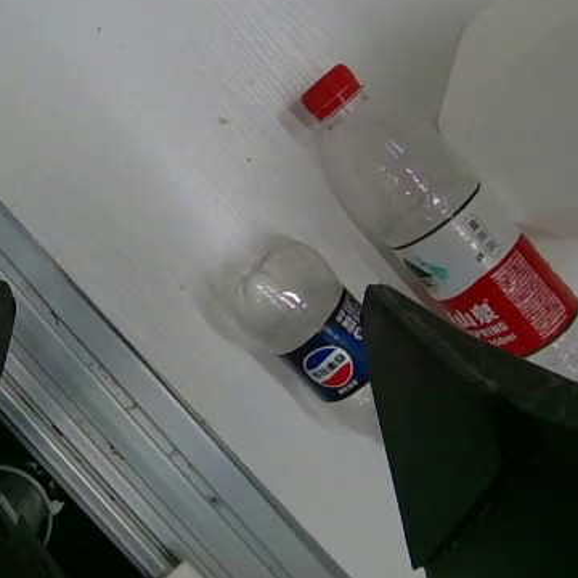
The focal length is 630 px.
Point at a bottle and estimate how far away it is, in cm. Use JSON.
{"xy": [395, 175], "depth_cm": 35.0}
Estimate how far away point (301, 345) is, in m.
0.340
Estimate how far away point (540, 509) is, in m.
0.069
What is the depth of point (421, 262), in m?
0.350
